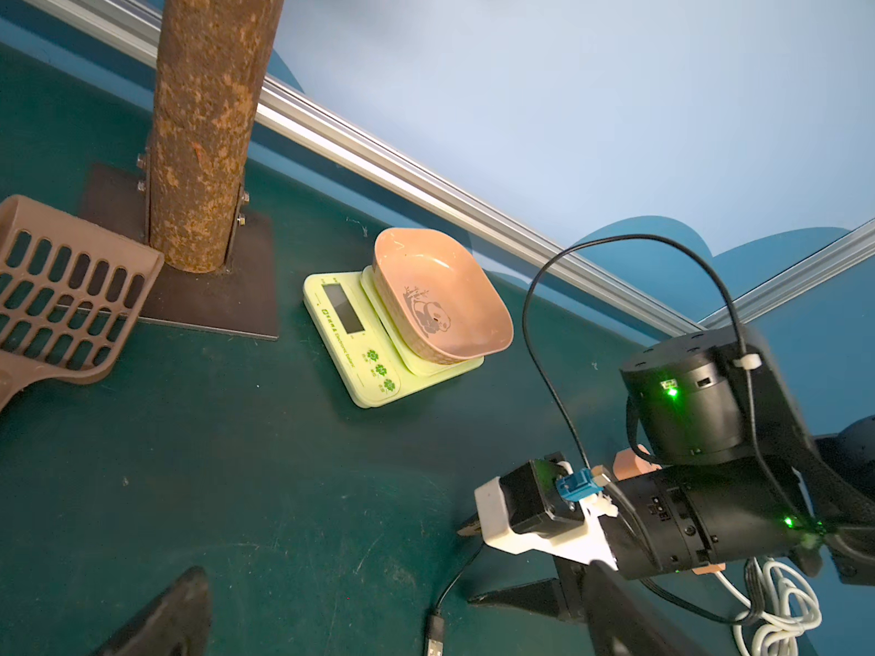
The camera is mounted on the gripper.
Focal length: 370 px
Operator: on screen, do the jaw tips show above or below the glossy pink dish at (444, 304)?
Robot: below
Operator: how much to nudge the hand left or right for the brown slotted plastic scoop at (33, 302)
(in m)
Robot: 0.219 meters to the left
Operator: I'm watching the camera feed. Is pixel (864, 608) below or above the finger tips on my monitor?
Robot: below
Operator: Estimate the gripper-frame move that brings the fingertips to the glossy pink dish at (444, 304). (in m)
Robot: 0.048 meters to the right, then 0.038 meters down, then 0.291 meters forward
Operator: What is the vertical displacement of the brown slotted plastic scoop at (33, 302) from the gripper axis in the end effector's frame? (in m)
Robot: 0.015 meters up
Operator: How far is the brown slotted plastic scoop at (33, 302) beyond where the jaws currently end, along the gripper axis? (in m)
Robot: 0.151 meters
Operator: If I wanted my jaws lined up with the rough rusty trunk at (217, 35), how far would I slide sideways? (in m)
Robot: 0.088 meters to the left
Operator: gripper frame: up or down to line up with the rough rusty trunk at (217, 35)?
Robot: up
